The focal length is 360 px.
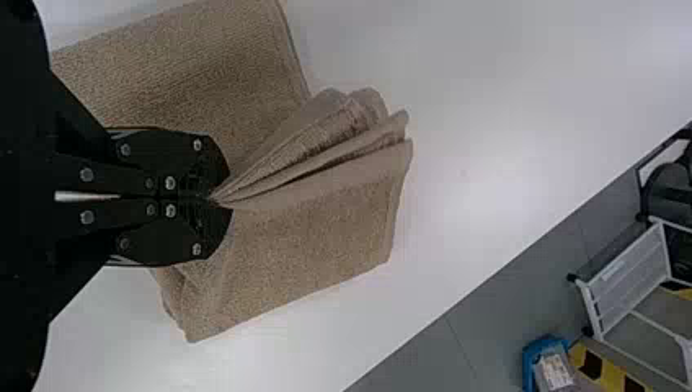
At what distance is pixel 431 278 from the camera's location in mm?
377

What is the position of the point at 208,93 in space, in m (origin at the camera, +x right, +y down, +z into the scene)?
(-0.102, -0.071, 0.251)

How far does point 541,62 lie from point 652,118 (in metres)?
0.20

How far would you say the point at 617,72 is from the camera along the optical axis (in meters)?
0.40

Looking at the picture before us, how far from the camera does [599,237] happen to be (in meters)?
1.75

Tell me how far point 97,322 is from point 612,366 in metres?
2.16

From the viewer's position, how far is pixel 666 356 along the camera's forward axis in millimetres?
1612

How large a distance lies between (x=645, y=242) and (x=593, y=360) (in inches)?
25.33

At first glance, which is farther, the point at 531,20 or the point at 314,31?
the point at 531,20

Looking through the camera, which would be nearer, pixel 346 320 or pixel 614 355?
pixel 346 320

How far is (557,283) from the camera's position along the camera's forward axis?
1.71 meters

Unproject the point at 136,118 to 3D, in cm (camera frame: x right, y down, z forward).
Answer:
(-14.5, -5.1, 23.8)

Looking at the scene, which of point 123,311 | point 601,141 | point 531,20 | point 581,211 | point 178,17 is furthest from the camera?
point 581,211

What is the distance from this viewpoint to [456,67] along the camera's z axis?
333 mm

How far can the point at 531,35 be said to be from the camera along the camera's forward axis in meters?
0.35

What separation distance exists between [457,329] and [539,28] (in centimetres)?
143.8

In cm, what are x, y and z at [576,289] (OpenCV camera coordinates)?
(113.6, 48.0, 176.9)

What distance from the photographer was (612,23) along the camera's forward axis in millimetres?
384

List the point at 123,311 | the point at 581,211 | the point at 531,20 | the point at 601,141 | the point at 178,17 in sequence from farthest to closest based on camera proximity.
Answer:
1. the point at 581,211
2. the point at 601,141
3. the point at 531,20
4. the point at 123,311
5. the point at 178,17

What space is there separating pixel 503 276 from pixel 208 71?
1606mm

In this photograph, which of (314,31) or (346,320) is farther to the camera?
(346,320)

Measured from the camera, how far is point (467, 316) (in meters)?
1.55

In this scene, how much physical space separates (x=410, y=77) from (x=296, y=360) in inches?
11.34
